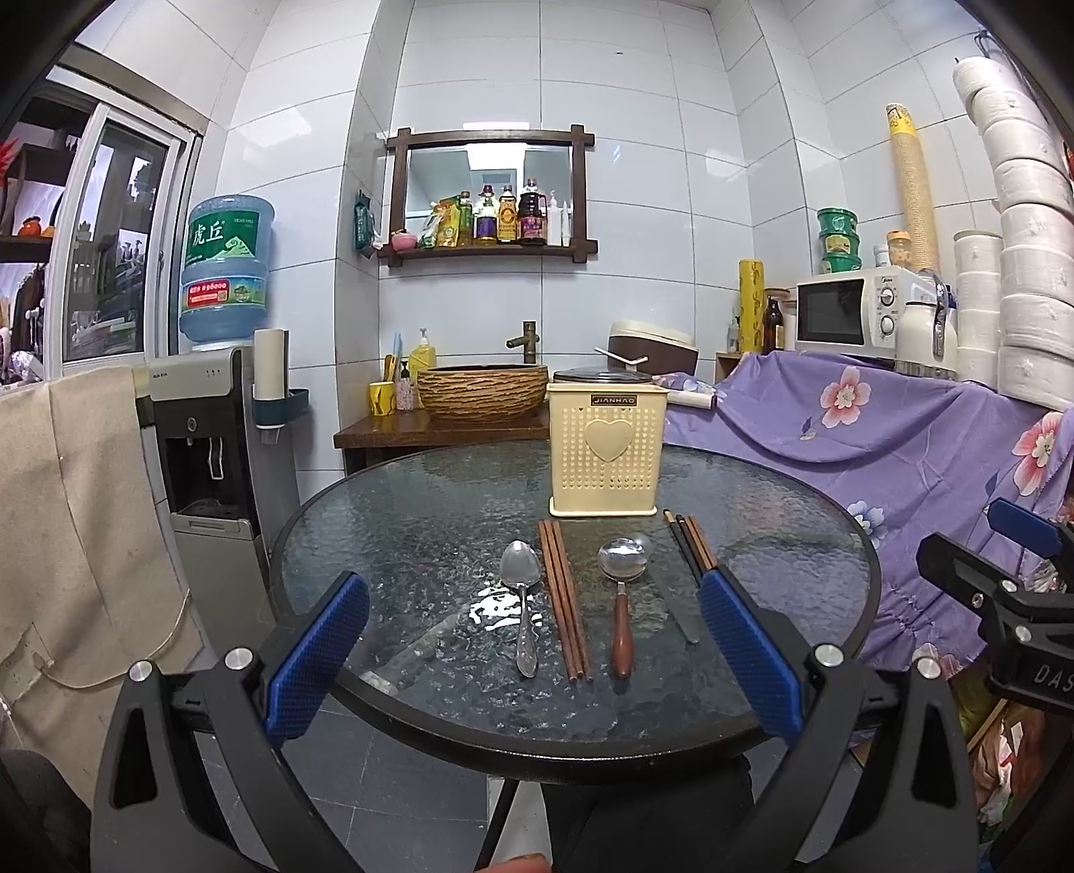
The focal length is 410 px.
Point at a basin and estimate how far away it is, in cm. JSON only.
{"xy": [484, 397], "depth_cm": 105.0}
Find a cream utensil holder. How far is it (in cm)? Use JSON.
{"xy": [607, 458], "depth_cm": 48.2}
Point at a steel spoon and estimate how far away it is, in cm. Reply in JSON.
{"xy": [522, 604], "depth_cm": 32.2}
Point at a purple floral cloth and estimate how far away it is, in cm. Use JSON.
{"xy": [872, 457], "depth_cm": 65.7}
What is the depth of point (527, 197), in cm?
121.5
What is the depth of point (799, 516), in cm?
47.2
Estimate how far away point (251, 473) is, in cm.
82.7
